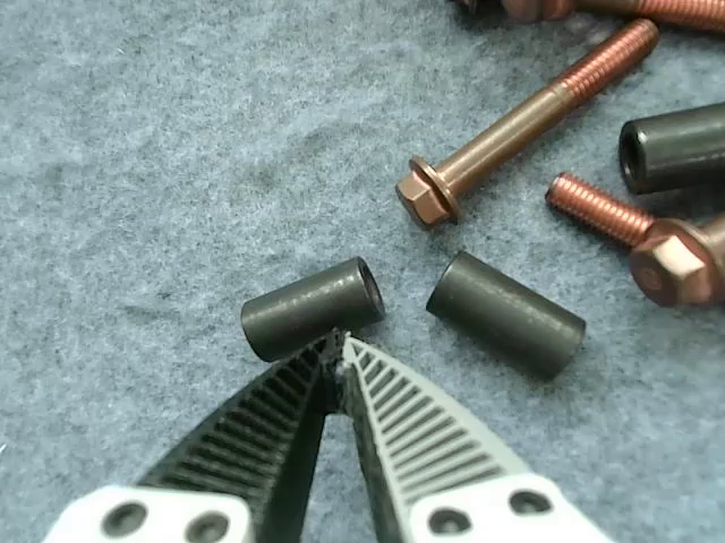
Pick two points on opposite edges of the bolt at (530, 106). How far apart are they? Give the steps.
Real span ≈ 7.3 cm
Edges: (409, 209), (627, 24)
Span in pixels = √((627 − 409)² + (209 − 24)²) = 286 px
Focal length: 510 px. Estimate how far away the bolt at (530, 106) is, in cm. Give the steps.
Depth = focal length × real span ÷ span in pixels = 510 × 7.3 ÷ 286 = 13.0 cm
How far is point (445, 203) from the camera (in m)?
0.123
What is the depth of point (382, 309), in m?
0.134
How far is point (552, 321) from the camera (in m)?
0.118
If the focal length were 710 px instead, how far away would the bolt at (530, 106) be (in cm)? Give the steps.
Depth = focal length × real span ÷ span in pixels = 710 × 7.3 ÷ 286 = 18.1 cm
